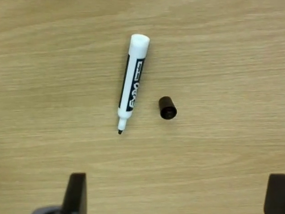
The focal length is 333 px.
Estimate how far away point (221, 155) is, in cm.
44.3
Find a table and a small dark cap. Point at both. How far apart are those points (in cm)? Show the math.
Table: at (273, 75), depth ≈ 37.2 cm
Small dark cap: at (167, 107), depth ≈ 36.4 cm
Gap in the image plane ≈ 12.6 cm
Depth gap = 37.2 − 36.4 = 0.8 cm
Straight-line distance = √(gap in the image plane² + depth gap²) = √(12.6² + 0.8²) = 12.6 cm
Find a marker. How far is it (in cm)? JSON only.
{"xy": [132, 79], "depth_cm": 34.4}
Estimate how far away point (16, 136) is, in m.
0.403
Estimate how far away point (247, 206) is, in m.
0.511
